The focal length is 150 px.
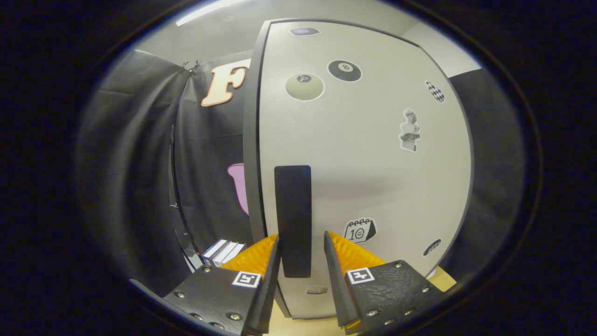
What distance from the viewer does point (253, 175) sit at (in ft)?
0.422

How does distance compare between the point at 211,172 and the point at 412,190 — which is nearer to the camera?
the point at 412,190

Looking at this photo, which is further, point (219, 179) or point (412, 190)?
point (219, 179)

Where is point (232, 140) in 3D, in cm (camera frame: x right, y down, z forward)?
(-13.6, -7.4, 26.8)

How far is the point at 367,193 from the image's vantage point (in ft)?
0.470

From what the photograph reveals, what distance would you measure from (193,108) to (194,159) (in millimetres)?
137

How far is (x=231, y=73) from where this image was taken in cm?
24.3

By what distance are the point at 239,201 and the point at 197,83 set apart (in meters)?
0.340

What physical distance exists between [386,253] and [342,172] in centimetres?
13.7

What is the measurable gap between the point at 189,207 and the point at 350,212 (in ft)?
1.078

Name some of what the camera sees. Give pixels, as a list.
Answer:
- pale ceiling (224, 32)

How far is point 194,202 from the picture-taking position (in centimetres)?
26.6

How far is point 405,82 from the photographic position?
13.7cm

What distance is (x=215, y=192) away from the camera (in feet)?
0.876

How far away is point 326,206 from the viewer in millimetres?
139

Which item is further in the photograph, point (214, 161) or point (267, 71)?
point (214, 161)

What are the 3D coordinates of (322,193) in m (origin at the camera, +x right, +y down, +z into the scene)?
(0.019, 0.020, 0.138)

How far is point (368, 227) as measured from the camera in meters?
0.144
